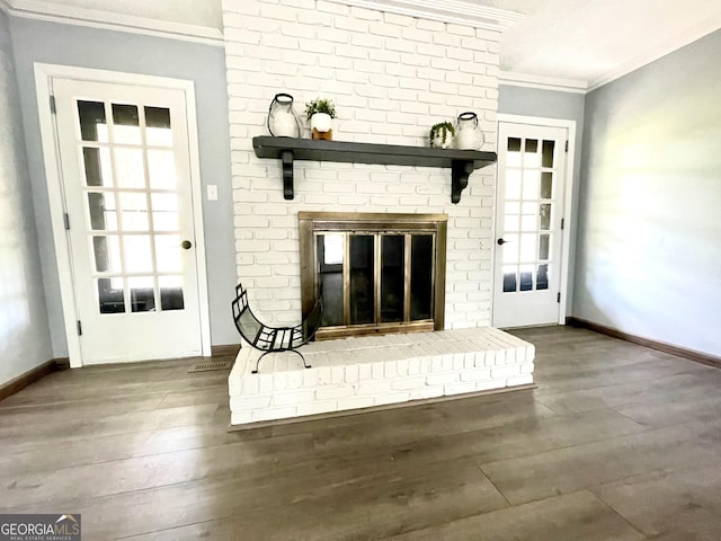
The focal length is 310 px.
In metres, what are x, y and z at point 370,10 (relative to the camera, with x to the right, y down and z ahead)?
(0.06, -1.61, 1.92)

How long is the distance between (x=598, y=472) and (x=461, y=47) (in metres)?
2.49

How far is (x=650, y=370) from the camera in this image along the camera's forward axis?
85.8 inches

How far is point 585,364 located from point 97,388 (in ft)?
11.0

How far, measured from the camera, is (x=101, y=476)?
124 cm

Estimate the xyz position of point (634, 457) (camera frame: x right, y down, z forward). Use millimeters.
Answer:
(1194, 811, 1341)

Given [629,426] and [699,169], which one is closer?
[629,426]

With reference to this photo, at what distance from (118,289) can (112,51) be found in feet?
5.39

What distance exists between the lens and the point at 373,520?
104 centimetres

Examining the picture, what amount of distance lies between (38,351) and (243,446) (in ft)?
5.94

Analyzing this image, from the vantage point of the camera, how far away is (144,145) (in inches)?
87.5

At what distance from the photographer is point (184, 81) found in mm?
2217

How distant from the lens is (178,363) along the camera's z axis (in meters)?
2.30

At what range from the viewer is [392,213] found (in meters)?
2.09

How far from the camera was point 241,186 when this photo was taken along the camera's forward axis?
6.21 ft

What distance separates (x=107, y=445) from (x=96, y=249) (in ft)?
4.81

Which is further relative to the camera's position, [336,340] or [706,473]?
[336,340]

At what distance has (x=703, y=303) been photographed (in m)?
2.28

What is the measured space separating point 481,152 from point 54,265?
9.86ft

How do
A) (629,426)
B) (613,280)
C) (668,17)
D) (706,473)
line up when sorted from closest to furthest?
(706,473), (629,426), (668,17), (613,280)

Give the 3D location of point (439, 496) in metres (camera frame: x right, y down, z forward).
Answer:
(0.29, 0.83, 1.13)

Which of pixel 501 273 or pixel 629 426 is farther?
pixel 501 273

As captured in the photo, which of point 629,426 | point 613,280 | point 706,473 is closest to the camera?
point 706,473
